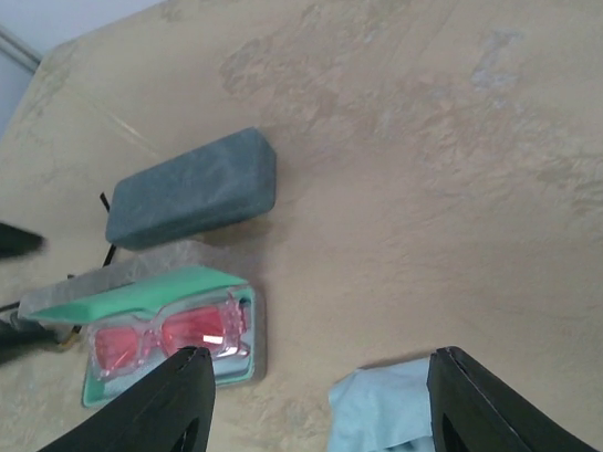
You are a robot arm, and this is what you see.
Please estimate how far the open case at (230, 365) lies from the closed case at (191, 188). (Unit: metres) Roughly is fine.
Approximately 0.14 metres
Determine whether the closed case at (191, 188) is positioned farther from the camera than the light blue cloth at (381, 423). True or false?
True
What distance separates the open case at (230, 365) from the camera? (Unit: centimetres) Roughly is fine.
Approximately 30 centimetres
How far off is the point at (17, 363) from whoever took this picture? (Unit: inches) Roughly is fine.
Approximately 17 inches
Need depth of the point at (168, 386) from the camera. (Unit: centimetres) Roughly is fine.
Approximately 7 centimetres
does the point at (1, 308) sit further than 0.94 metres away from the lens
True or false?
False
